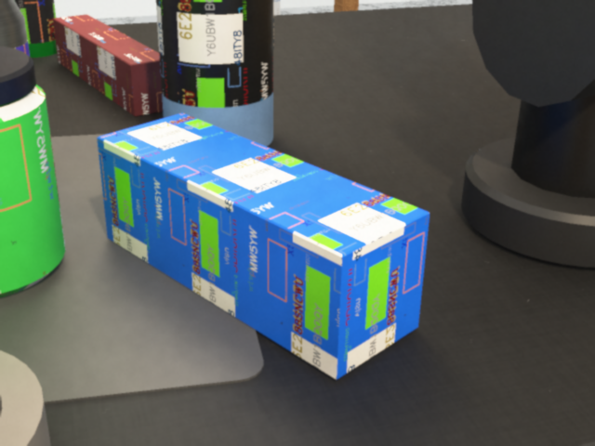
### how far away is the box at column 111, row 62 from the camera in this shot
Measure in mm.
It's roughly 711 millimetres from the lens.

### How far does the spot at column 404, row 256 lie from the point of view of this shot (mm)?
It's 382 millimetres away.

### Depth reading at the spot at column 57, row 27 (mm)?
It's about 814 millimetres away.

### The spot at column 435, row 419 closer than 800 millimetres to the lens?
Yes

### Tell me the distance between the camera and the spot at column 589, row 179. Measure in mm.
Depth: 476 millimetres.

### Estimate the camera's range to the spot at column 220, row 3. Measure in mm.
562 millimetres from the camera.

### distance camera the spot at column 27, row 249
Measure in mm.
Somewhere near 429 millimetres.

